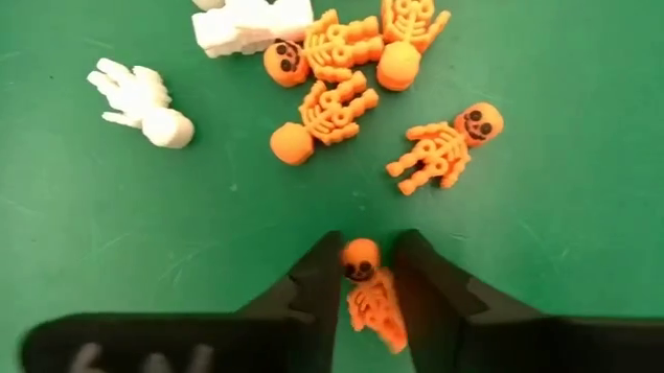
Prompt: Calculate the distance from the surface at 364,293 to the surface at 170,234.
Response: 65 mm.

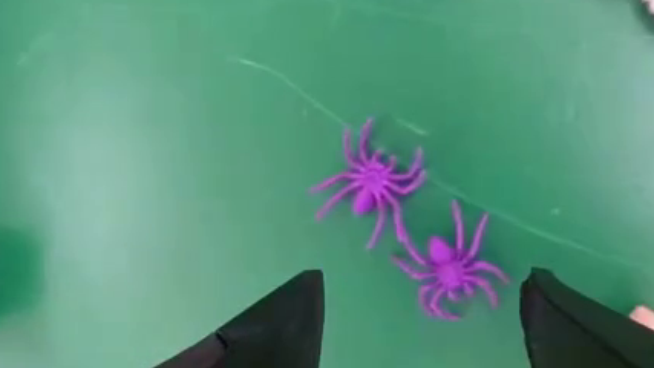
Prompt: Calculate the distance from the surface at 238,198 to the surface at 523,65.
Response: 92 mm.

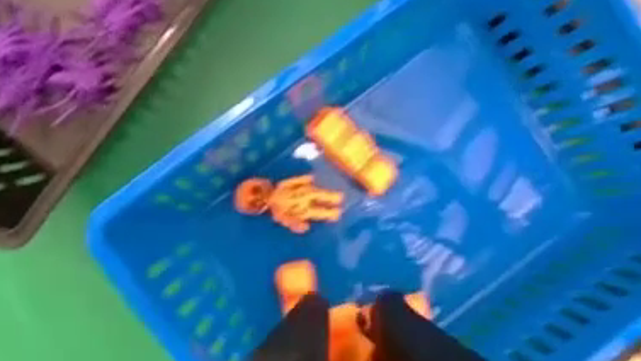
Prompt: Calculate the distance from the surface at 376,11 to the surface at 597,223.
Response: 115 mm.

